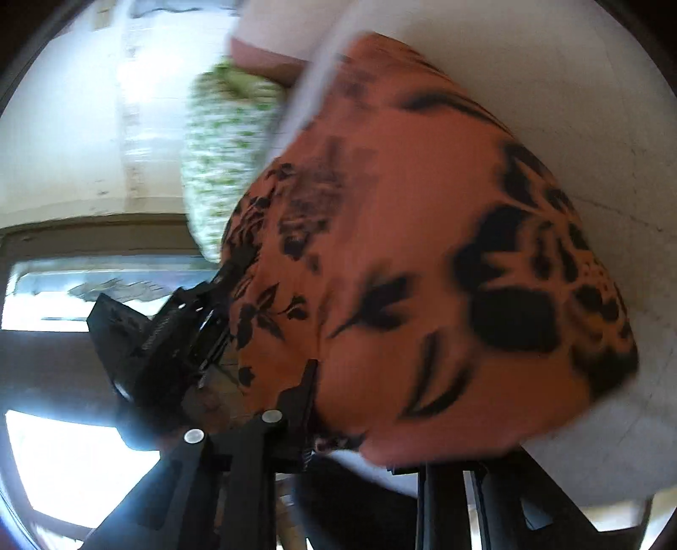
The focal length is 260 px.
Q: Depth reading at the point at (x=291, y=102) in metres? Round it. Reply in plain English.
A: Around 0.45m.
Q: Estimate how far from the lens the point at (x=187, y=273) is. Use metres. Round it. Reply in plain English.
A: That's 0.98m.
Q: How far away from the viewer does the point at (x=211, y=178) sit in metres? Round it. Reply in plain English.
A: Close to 0.56m.
Q: Judging by depth only, is the point at (x=496, y=114) nearer to the viewer than the point at (x=136, y=215)?
A: yes
Q: How much farther from the viewer is the point at (x=152, y=171) than the point at (x=180, y=103) in metres? Round it. Reply in plain English.
A: By about 0.23m.
Q: Estimate the real-world distance between the point at (x=211, y=178) and the point at (x=187, y=273). Use metres. Round it. Reply in plain English.
A: 0.56m or so.
